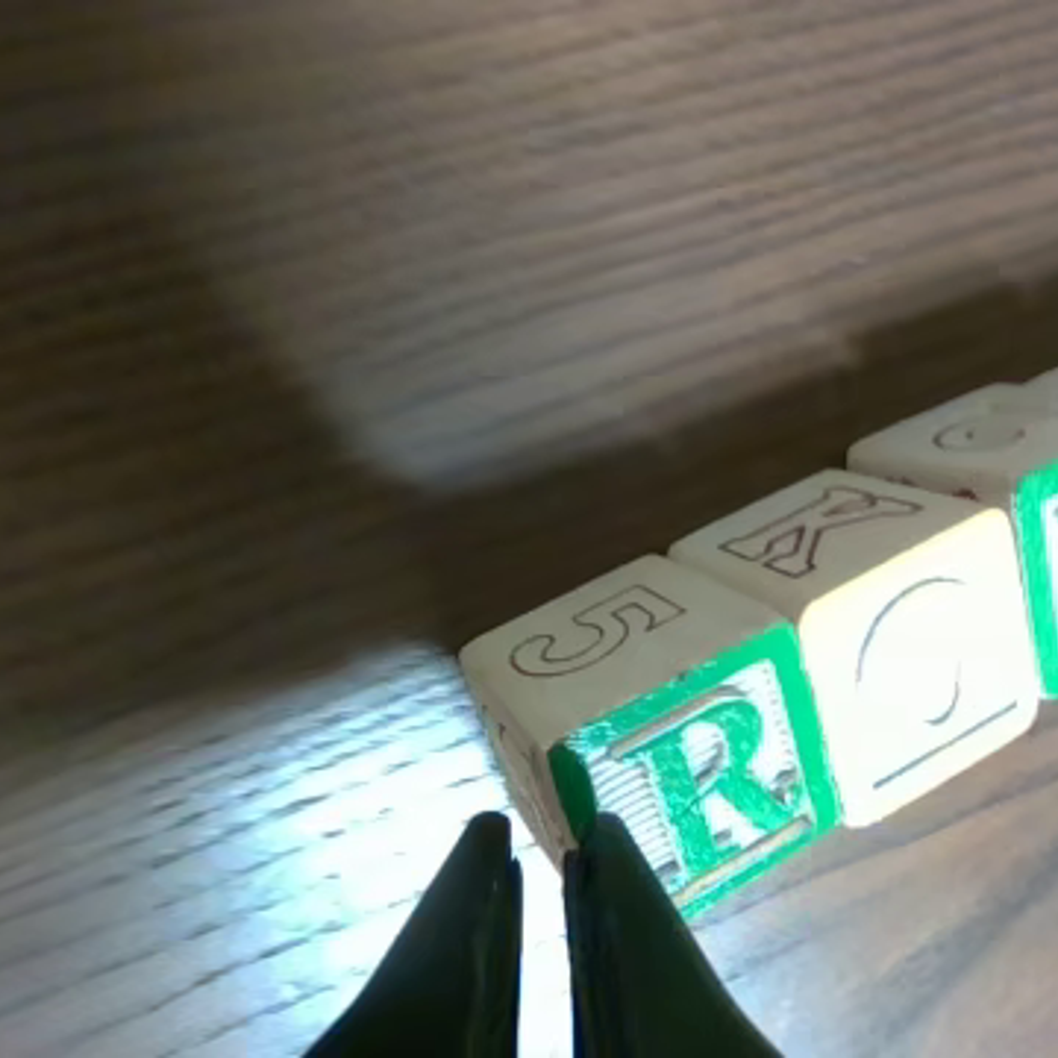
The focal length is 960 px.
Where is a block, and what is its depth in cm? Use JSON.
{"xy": [877, 559], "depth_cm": 10.4}
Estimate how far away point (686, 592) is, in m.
0.111
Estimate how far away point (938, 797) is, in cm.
15.3
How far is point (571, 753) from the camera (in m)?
0.092
